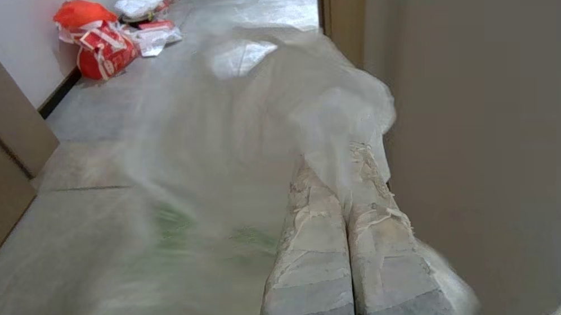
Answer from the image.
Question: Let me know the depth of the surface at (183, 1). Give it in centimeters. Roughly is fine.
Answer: about 239 cm

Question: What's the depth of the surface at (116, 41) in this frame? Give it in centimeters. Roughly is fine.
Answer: about 168 cm

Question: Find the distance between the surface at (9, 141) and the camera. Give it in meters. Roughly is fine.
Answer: about 1.19 m

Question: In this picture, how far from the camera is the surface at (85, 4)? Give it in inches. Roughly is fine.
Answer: about 64 in

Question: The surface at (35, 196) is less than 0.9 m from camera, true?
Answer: no

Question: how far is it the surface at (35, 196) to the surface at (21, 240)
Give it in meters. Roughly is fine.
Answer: about 0.17 m

